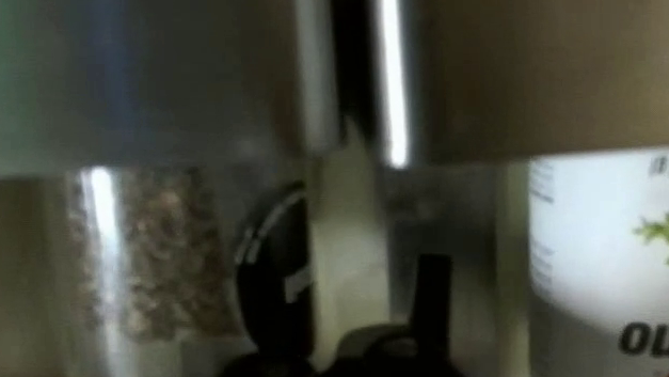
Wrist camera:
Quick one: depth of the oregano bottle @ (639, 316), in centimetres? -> roughly 12.8 centimetres
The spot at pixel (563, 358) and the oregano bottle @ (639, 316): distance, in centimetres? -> roughly 1.7 centimetres
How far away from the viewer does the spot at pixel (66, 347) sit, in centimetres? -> roughly 13.7 centimetres
